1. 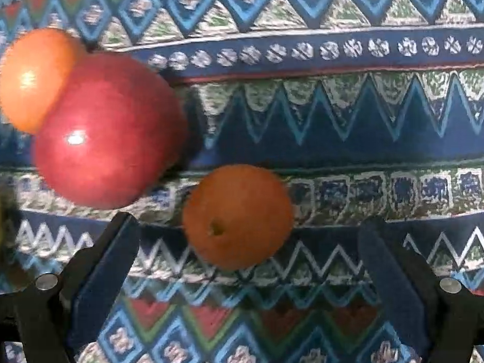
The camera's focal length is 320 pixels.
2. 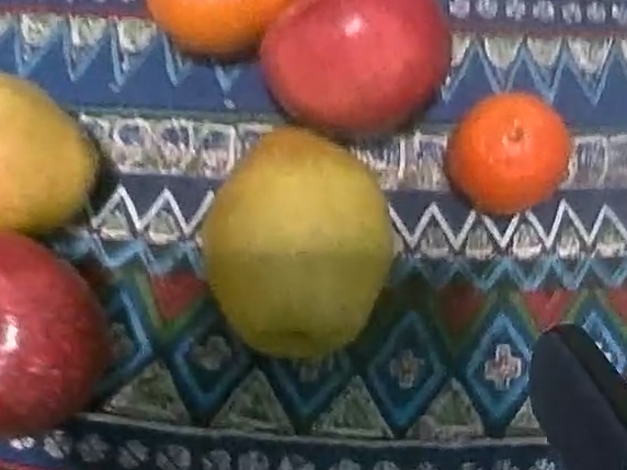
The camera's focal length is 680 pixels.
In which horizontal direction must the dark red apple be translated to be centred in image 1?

right

